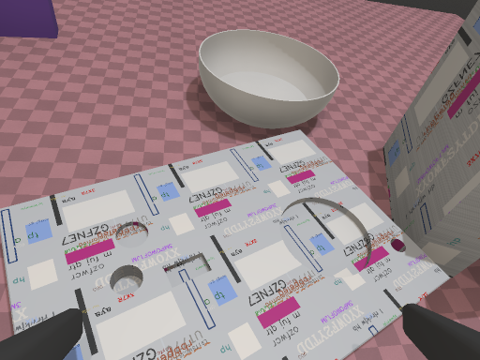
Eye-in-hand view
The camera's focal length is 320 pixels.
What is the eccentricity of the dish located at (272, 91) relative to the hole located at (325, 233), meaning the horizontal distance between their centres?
16 centimetres

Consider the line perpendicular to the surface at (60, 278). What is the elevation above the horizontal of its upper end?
90 deg

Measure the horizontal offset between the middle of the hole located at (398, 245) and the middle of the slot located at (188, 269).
11 centimetres

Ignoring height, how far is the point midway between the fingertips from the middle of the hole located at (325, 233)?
8 centimetres

